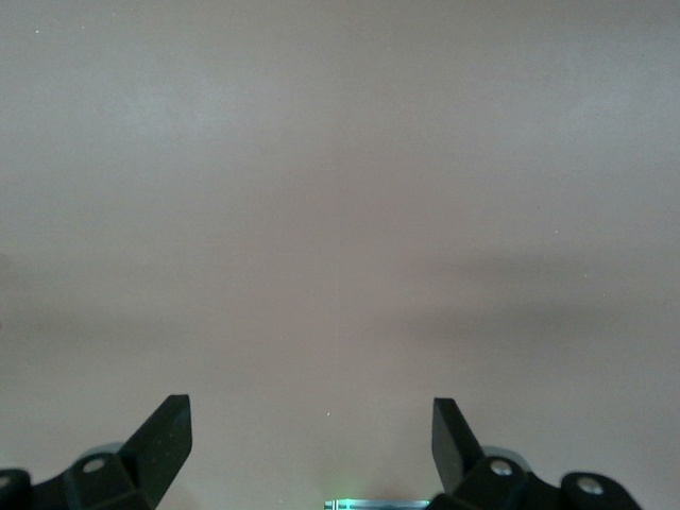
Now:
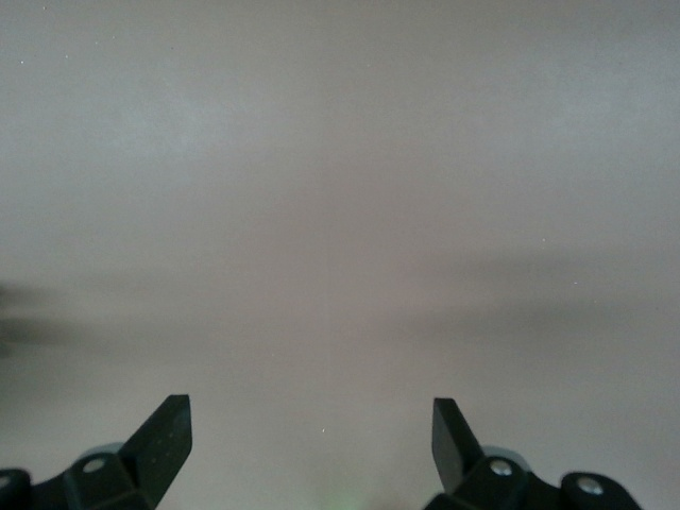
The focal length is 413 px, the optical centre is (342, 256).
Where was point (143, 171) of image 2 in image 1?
[158, 148]
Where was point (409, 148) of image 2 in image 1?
[426, 133]
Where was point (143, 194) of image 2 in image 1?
[157, 171]
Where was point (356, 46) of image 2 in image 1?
[377, 28]
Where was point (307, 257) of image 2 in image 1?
[320, 240]
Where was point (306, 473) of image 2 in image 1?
[310, 455]
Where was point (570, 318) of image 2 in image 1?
[578, 310]
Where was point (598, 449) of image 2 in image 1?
[599, 441]
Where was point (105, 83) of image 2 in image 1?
[122, 56]
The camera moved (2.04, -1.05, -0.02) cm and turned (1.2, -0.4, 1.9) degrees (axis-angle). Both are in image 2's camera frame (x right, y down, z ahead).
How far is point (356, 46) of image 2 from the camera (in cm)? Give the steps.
Match in image 1: (377, 28)
Lens distortion: small
With the camera's turn undone = (377, 28) rotated by (-1.2, 0.4, -1.9) degrees = (372, 38)
Disparity in x = 372 - 356 = 16 px
Pixels from centre = 372 - 342 = 30 px
Depth = (focal length * move right - pixels from centre * move ahead) / disparity = (413 * 2.04 - 30 * (-0.02)) / 16 = (842.52 - (-0.6)) / 16 = 843.12 / 16 = 52.7 cm
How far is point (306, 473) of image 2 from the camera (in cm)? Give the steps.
Match in image 1: (310, 455)
Lens distortion: small
With the camera's turn undone = (310, 455) rotated by (-1.2, 0.4, -1.9) degrees = (319, 467)
Disparity in x = 319 - 306 = 13 px
Pixels from centre = 319 - 342 = -23 px
Depth = (focal length * move right - pixels from centre * move ahead) / disparity = (413 * 2.04 - (-23) * (-0.02)) / 13 = (842.52 - 0.46) / 13 = 842.06 / 13 = 64.8 cm
